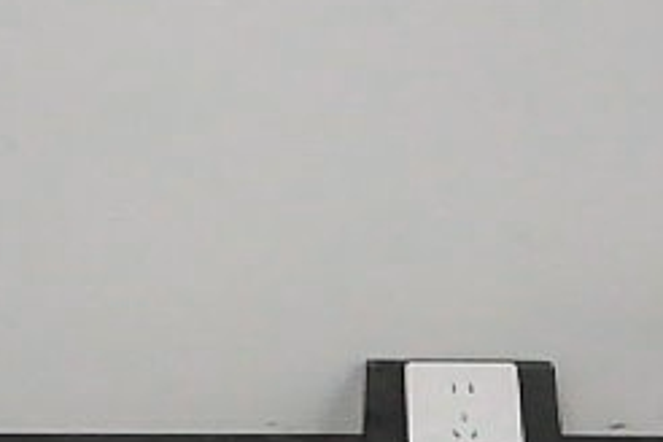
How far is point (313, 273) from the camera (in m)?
1.006
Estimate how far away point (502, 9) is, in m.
0.921
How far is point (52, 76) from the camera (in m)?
0.939
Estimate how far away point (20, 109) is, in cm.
95.0
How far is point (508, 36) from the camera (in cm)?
92.8
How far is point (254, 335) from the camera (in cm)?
103.2
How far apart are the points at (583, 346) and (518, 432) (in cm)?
9.9
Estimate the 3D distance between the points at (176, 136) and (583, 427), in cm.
39.1
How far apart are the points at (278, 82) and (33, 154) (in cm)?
18.7
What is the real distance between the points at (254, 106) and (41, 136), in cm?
15.5
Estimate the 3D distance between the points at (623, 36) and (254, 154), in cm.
27.5
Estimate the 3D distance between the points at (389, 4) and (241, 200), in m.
0.179
